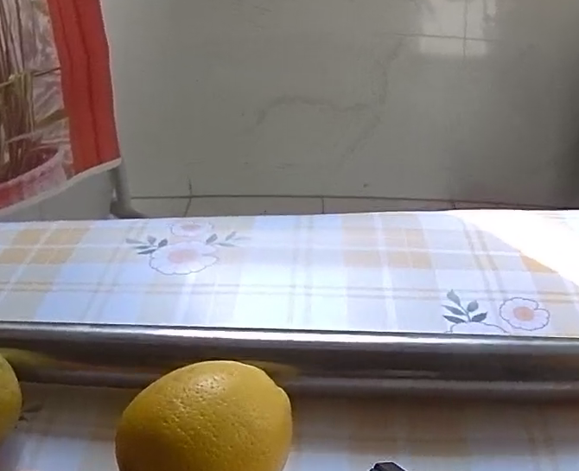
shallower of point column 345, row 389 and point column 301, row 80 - Point column 345, row 389
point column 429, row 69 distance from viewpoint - 1.278 metres
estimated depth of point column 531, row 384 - 0.245 metres
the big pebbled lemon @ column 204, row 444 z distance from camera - 0.184 metres
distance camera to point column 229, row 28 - 1.239 metres
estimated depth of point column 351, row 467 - 0.229 metres
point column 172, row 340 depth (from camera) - 0.253 metres
